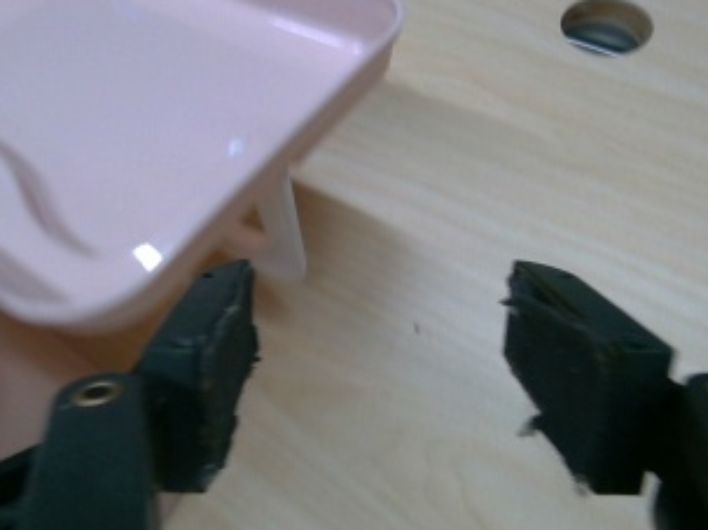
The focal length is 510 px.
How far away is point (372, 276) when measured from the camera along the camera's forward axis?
0.803 feet

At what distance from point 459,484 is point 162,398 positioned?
165 millimetres

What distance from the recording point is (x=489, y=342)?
22.6 centimetres

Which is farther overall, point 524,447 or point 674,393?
point 524,447

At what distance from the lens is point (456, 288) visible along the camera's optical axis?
23.8 cm

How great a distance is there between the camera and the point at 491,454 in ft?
0.68

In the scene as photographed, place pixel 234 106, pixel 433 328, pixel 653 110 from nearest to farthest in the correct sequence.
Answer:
pixel 234 106 < pixel 433 328 < pixel 653 110

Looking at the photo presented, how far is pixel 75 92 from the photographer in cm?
20.1

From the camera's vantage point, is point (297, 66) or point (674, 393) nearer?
point (674, 393)

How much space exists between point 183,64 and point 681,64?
263 millimetres

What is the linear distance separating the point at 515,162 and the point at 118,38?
0.647 ft

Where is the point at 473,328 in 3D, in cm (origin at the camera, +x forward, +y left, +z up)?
(22.9, -5.3, -2.8)

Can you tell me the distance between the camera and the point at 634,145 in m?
0.26

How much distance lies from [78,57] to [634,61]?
0.935 feet

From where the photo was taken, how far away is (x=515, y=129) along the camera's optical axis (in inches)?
10.82

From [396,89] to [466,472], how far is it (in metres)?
0.21

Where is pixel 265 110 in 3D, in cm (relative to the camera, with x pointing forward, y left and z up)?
(19.1, 3.4, 5.8)

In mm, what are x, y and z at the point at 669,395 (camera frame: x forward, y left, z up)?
(70, -43, -18)

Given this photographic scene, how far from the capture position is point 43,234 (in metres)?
0.17

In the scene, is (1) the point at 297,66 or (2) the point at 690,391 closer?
(2) the point at 690,391

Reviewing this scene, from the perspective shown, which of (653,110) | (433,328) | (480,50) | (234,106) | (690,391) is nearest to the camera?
(690,391)

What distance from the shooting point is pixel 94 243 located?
6.62 inches

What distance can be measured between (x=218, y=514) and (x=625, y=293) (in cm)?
19.9
